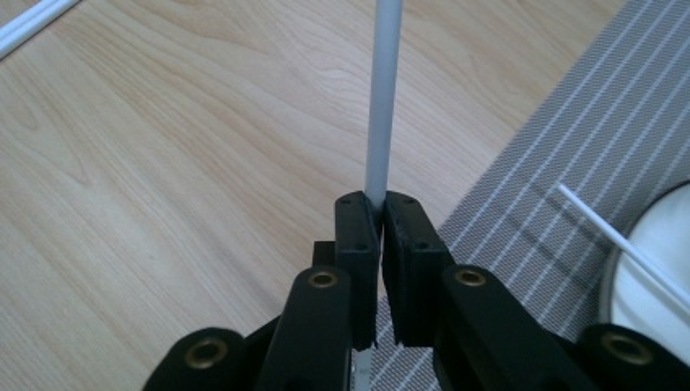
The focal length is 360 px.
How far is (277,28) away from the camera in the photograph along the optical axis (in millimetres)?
237

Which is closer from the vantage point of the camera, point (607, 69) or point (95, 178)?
point (95, 178)

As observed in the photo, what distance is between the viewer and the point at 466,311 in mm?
60

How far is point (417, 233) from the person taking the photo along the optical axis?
80 millimetres

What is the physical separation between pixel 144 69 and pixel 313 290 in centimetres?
22.4

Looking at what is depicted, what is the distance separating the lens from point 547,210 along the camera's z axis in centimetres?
21.6

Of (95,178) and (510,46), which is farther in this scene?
(510,46)

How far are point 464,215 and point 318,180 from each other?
0.091 m

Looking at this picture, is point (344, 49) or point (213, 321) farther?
point (344, 49)

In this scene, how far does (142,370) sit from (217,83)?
0.170 m

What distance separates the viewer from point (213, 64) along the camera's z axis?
0.228 m

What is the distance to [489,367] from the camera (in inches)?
2.04

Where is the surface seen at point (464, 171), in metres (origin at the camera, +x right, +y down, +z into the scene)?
(0.075, -0.015, 0.220)

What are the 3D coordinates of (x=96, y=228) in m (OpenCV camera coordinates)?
(-0.141, 0.019, 0.200)

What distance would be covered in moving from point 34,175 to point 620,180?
35.8 cm

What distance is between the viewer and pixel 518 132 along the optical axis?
0.748 feet

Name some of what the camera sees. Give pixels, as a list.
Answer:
- chopstick [383,98]

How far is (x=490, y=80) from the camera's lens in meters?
0.236
